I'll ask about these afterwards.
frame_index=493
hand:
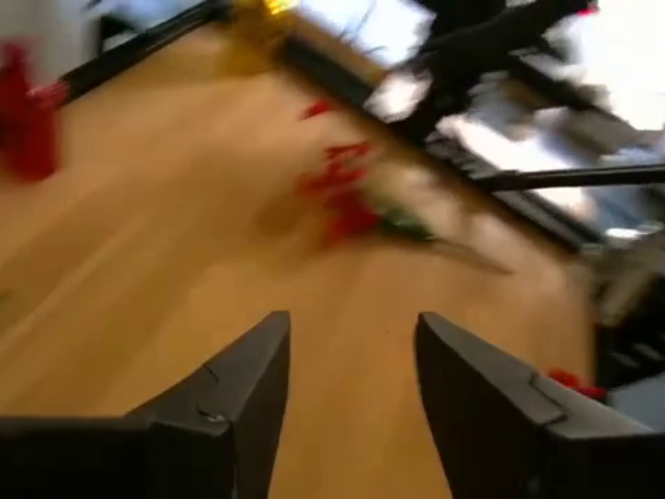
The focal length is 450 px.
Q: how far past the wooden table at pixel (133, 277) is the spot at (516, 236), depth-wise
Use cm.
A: 28.4 cm
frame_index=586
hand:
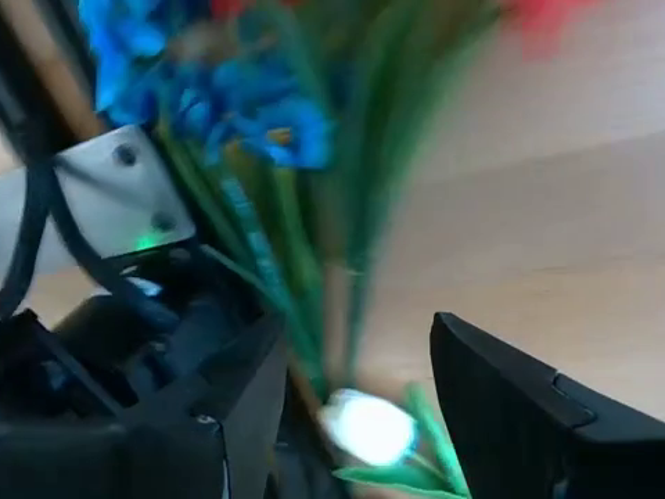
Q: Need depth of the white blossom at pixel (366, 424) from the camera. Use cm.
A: 24.4 cm
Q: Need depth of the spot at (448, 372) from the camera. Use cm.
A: 9.0 cm
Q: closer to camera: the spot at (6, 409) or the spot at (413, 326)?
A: The spot at (6, 409)
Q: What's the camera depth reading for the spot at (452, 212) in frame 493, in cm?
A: 65.3 cm
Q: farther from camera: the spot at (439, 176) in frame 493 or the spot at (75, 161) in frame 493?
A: The spot at (439, 176) in frame 493
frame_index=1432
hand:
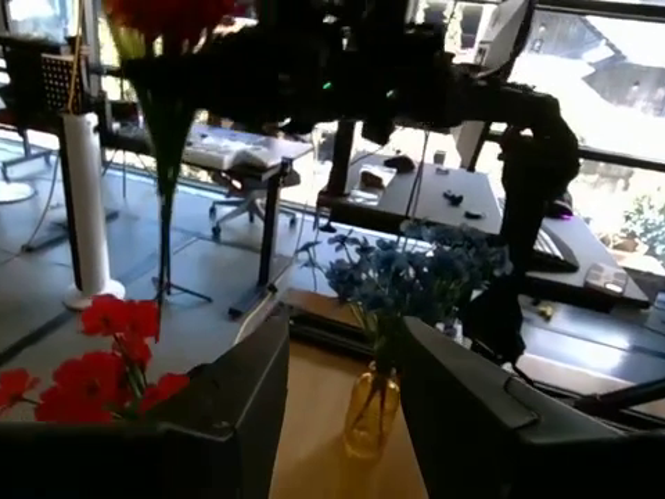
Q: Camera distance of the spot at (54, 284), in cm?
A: 221.8 cm
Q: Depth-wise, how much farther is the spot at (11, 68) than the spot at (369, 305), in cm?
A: 153.6 cm
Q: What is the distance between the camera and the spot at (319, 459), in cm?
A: 57.6 cm
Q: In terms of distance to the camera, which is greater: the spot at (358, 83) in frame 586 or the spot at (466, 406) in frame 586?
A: The spot at (358, 83) in frame 586
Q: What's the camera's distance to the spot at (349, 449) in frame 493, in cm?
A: 40.3 cm
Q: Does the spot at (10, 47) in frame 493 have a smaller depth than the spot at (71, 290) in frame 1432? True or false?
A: True
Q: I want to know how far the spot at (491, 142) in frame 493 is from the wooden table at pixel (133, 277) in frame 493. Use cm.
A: 60.8 cm
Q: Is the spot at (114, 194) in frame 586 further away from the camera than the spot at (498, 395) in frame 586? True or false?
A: True
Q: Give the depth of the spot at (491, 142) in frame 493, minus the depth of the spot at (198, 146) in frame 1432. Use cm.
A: -126.6 cm
